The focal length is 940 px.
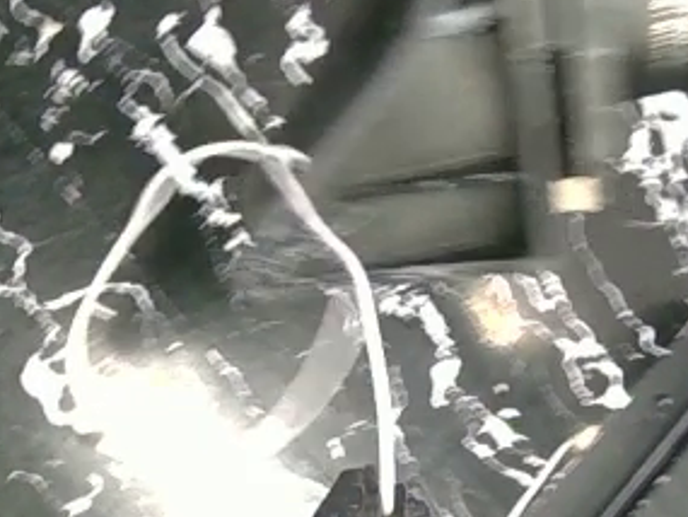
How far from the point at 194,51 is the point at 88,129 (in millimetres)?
57

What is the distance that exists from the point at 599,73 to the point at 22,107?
0.806 feet

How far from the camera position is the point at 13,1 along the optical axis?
0.394 meters

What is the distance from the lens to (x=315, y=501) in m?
0.401

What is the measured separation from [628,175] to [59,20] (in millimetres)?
279

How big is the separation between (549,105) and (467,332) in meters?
0.221

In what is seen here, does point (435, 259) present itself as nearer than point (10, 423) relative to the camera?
Yes

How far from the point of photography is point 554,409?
1.471 feet

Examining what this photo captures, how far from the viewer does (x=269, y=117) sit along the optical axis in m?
0.423

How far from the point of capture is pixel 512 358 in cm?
44.5

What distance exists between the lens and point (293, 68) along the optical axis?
430 millimetres

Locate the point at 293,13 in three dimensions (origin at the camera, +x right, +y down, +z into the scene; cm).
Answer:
(-2.1, -10.7, 43.4)

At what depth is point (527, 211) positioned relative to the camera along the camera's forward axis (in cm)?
23.6

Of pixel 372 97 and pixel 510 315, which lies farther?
pixel 510 315

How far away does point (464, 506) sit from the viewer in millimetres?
423

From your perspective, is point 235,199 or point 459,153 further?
point 235,199

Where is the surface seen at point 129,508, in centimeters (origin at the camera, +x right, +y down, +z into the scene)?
(-8.6, 10.1, 37.5)
